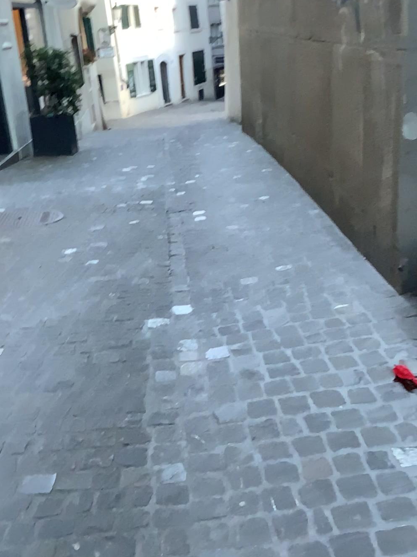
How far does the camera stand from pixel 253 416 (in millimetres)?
2334

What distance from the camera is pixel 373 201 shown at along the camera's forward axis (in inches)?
138

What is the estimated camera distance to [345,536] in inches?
68.5

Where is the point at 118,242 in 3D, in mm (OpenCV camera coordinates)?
(-603, -240, 4500)

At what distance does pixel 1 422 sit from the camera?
238cm

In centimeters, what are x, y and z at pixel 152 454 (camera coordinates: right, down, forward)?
(-18, 56, 217)

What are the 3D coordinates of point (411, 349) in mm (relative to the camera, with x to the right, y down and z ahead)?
(806, 283, 2657)

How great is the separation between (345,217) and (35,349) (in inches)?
89.5

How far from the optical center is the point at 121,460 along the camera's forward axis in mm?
2137

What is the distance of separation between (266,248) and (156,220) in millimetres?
1159

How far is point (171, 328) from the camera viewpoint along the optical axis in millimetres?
3110

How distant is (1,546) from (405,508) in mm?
1066

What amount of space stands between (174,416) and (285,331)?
0.77m

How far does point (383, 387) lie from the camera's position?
2411 millimetres

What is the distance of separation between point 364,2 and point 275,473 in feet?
8.33

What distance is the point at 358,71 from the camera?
3.78 metres

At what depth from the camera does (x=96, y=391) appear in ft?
8.46

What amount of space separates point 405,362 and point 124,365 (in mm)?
1114
